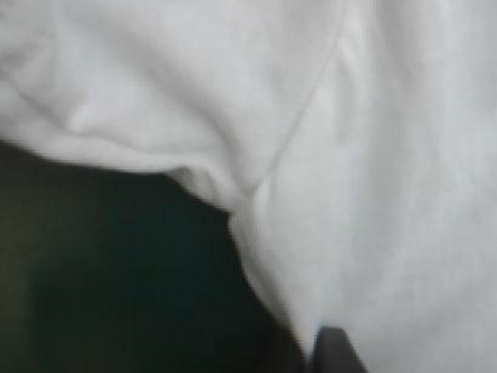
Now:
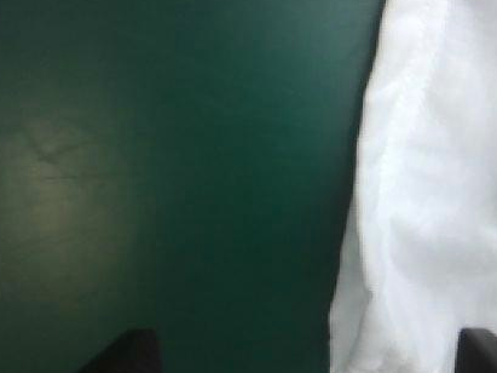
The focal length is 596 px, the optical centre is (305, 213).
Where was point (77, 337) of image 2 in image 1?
out of view
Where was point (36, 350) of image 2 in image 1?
out of view
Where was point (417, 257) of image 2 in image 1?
out of view
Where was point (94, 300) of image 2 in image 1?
out of view
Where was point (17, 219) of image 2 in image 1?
out of view
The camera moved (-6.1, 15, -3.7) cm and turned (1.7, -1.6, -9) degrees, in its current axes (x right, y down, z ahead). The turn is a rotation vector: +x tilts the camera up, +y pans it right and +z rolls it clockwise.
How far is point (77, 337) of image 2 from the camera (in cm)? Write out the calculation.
In image 1: out of view, so can't triangulate
Estimated depth ≈ 19.1 cm
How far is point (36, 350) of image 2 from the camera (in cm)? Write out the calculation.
In image 1: out of view, so can't triangulate
Estimated depth ≈ 19.2 cm
